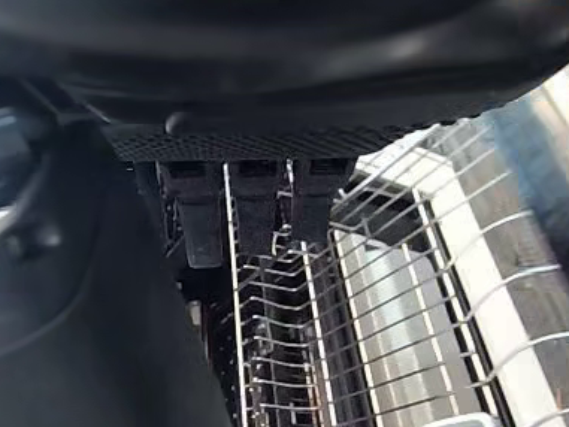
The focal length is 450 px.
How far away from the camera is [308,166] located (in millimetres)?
121

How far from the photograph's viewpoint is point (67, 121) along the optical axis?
0.06 m

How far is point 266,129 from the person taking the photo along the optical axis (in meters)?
0.08

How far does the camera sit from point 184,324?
7.2 cm

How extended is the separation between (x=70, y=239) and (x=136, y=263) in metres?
0.01

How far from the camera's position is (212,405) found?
0.253 ft

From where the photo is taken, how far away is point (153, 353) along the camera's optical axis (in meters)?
0.06

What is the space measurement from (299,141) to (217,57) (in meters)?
0.03

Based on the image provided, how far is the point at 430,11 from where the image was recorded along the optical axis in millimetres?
55

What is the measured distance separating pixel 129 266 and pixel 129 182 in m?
0.01

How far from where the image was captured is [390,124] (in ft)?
0.25

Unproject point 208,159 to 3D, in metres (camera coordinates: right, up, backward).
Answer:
(-0.015, 0.011, -0.089)

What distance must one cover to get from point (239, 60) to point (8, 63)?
0.03 metres

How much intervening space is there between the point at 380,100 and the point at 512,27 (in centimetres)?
1.8

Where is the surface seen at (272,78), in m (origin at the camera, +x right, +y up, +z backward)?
(-0.002, 0.018, -0.059)

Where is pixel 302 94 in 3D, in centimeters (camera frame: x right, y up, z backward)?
(0.2, 1.7, -6.4)

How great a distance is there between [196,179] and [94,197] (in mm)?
66

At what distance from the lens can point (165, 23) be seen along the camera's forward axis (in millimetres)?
48
